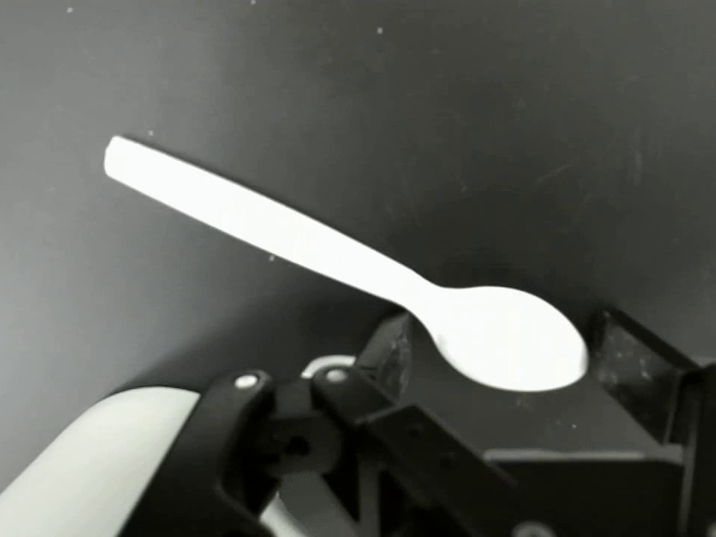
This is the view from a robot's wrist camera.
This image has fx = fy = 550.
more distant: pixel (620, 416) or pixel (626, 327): pixel (620, 416)
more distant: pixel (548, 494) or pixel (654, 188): pixel (654, 188)
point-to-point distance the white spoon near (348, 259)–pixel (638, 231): 8 cm
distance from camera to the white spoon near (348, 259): 15 cm
